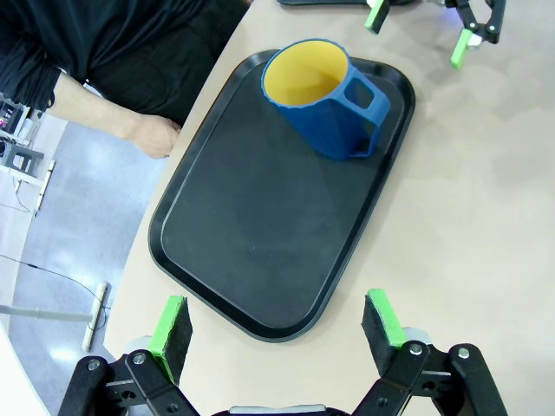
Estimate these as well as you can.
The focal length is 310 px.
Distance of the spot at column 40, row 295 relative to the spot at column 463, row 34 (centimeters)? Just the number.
296.9
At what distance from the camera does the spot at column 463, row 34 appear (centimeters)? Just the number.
21.3
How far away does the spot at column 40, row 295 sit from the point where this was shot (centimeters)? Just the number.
205.8
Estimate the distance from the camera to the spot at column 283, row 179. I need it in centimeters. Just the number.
36.0
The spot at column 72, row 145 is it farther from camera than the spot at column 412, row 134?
Yes
